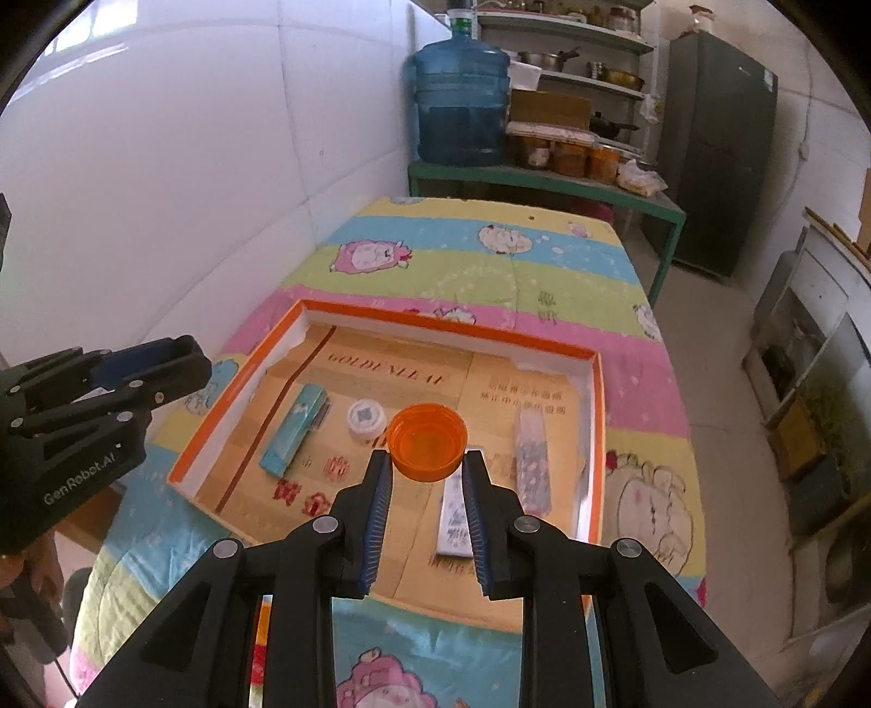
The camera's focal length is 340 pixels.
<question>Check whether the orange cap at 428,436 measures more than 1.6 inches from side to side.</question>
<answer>No</answer>
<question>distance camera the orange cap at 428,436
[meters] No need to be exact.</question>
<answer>0.13 meters</answer>
